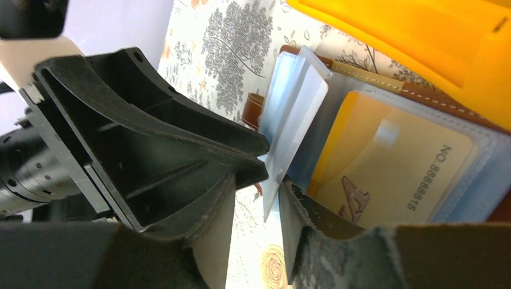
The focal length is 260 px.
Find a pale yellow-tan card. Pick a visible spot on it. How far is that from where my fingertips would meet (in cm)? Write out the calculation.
Where the fingertips would meet: at (256, 179), depth ≈ 14.9 cm
Pale yellow-tan card: at (395, 158), depth ≈ 10.7 cm
Ahead = object depth − fingertip depth = 10.7 − 14.9 = -4.2 cm
Right of the fingertips ≈ 5.7 cm
Down from the fingertips ≈ -1.4 cm
Distance = √(ahead² + right² + down²) = √((-4.2)² + 5.7² + (-1.4)²) = 7.2 cm
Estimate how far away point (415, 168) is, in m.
0.101
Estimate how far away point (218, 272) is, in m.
0.082
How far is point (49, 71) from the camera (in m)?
0.119
